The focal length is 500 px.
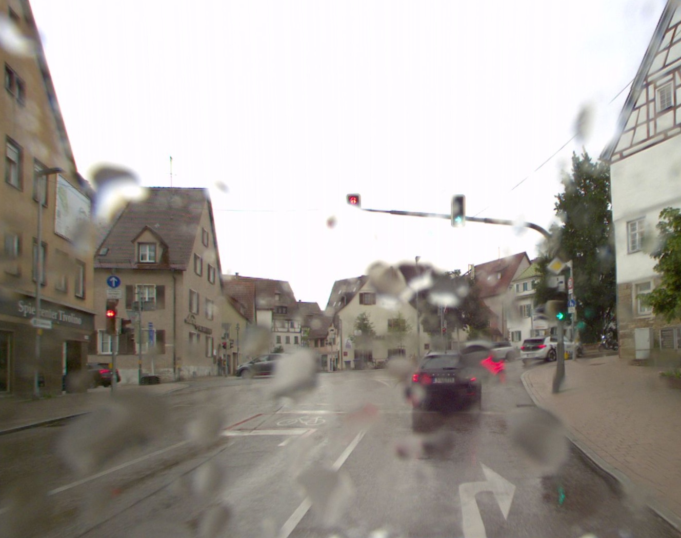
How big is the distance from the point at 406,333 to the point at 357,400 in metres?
37.3

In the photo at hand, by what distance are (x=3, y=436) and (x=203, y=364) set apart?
3265 cm

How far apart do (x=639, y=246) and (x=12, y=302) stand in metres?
25.3

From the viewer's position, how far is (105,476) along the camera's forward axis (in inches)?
258

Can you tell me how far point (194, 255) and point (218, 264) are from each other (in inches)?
257

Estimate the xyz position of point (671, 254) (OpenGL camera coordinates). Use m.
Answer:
(8.37, 0.43, -11.53)

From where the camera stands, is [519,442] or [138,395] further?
[138,395]

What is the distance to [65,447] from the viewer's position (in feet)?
28.5

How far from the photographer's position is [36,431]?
36.3 ft

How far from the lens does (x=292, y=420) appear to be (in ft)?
35.7

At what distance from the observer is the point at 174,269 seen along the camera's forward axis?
1519 inches

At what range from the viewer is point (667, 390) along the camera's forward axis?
12078 mm

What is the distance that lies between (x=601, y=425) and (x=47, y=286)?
810 inches

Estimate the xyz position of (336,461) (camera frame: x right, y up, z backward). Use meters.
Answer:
(-0.04, -2.64, -6.71)

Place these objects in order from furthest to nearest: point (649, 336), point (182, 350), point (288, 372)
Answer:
point (182, 350) → point (288, 372) → point (649, 336)

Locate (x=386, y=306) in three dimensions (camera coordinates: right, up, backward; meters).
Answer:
(5.41, -4.24, -54.96)

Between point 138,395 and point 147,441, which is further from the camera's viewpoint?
point 138,395

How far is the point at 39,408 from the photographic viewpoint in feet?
50.8

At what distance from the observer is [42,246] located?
21.4 m

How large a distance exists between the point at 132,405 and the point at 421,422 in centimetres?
884

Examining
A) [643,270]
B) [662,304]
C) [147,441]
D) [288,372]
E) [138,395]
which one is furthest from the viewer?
[288,372]

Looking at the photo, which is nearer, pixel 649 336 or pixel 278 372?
pixel 649 336

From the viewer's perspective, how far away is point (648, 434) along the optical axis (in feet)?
23.8
